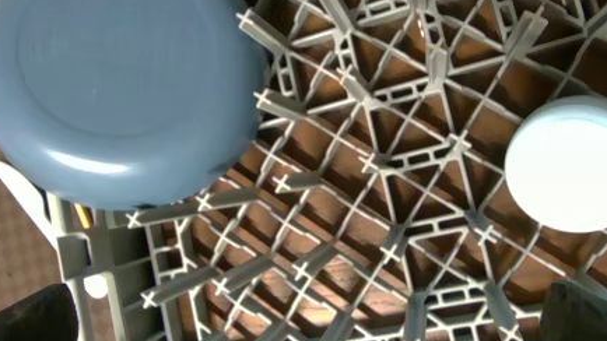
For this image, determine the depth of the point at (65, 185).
28.8 cm.

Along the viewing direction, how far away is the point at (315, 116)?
35.1 cm.

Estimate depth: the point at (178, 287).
32.8 cm.

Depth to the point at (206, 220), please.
37.4 cm.

